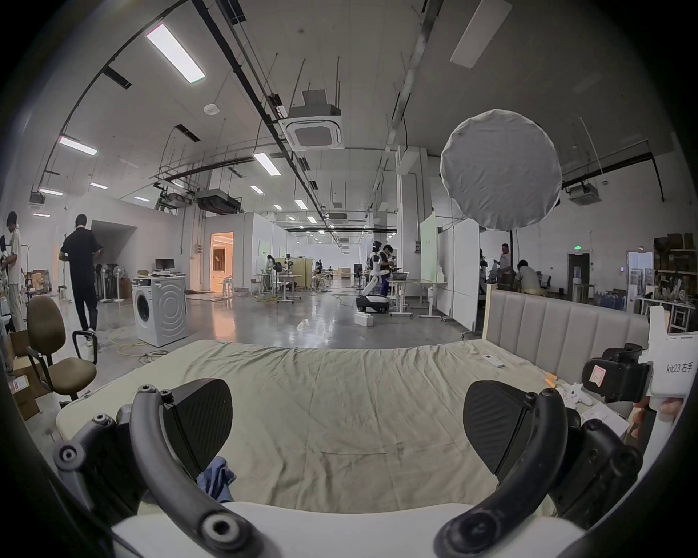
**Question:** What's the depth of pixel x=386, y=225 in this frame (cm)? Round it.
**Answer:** ~768 centimetres

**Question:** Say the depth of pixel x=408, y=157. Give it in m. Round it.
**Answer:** ~4.16 metres

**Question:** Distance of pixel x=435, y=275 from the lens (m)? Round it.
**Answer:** ~3.93 metres

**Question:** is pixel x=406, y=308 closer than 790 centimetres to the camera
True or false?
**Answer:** true

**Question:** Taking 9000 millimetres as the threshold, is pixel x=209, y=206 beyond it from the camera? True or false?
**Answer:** false

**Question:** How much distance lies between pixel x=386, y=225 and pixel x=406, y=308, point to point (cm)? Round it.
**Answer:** ~405 centimetres

